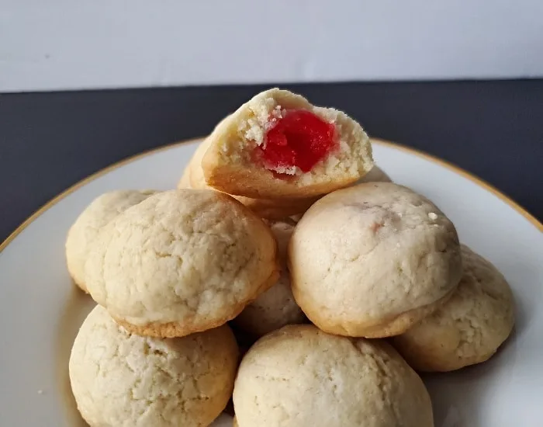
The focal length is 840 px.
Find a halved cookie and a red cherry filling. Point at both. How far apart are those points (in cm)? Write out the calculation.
Halved cookie: at (285, 149), depth ≈ 23.3 cm
Red cherry filling: at (297, 141), depth ≈ 23.5 cm
Offset in the image plane ≈ 0.4 cm
Depth offset = 23.5 − 23.3 = 0.2 cm
Straight-line distance = √(offset in the image plane² + depth offset²) = √(0.4² + 0.2²) = 0.4 cm
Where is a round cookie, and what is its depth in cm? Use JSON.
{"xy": [181, 262], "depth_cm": 21.1}
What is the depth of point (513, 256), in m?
0.26
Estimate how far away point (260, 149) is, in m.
0.23
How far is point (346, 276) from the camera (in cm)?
21.4
